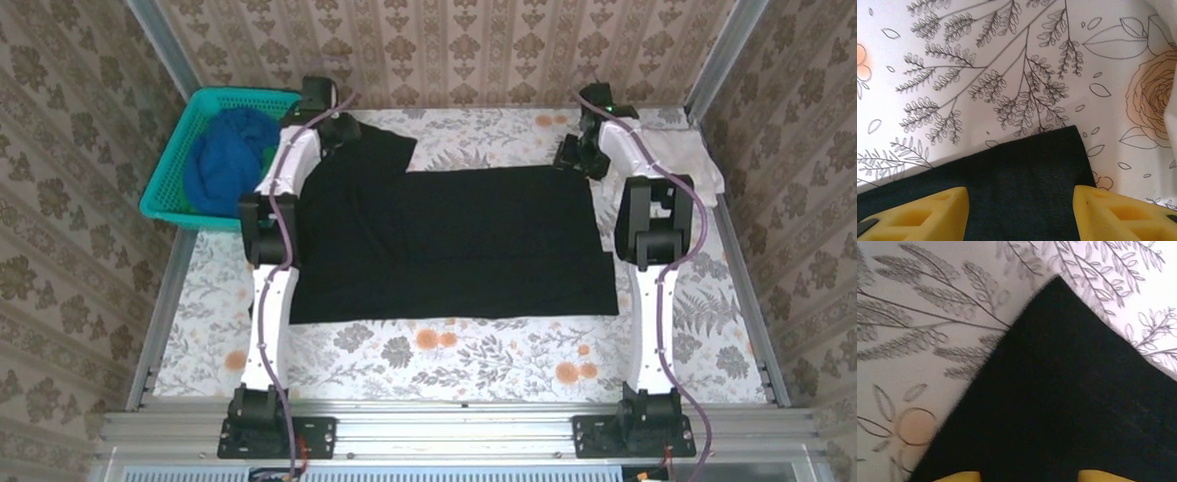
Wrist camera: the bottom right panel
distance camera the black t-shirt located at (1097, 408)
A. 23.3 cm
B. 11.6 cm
B
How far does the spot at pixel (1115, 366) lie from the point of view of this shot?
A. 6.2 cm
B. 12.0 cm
B
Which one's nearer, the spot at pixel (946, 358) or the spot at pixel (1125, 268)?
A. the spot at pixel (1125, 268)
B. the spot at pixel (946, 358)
B
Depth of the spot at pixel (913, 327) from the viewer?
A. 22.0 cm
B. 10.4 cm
B
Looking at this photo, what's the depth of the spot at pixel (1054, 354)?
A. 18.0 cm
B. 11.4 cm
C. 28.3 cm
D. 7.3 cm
B
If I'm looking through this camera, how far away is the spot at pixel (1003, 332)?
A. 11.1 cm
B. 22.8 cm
A
